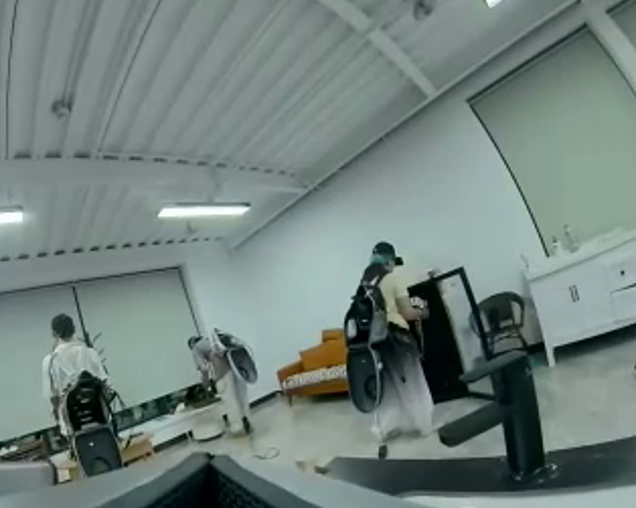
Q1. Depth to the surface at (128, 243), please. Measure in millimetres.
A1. 3702 millimetres

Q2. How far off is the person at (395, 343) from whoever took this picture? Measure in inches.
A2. 82.8 inches

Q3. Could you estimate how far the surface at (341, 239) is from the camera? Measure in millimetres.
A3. 4054 millimetres

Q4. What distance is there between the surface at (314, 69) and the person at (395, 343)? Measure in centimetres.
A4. 213.8 centimetres

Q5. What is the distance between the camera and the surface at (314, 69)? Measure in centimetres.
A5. 241.0 centimetres

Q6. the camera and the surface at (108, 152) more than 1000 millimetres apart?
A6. Yes

